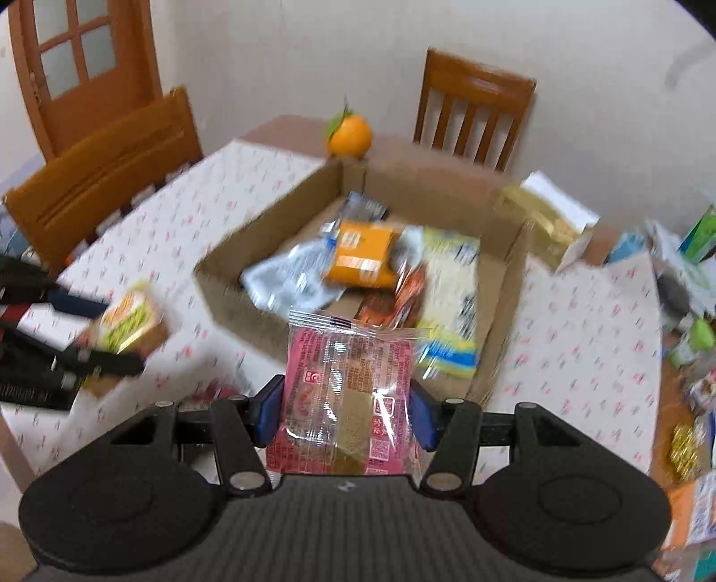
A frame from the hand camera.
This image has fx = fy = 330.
Of point (243, 44) and point (212, 371), the one with the larger depth is point (243, 44).
The distance between the lens and point (389, 538) is 4.2 cm.
Seen from the camera, of point (112, 336) and point (577, 133) the further one is point (577, 133).
In this image, the depth of point (513, 173) is roughly 109.1 cm.
Point (550, 82) lies at roughly 76.6 cm from the camera.
Taking depth into account, point (112, 336) and point (577, 133) are 132.3 cm apart.
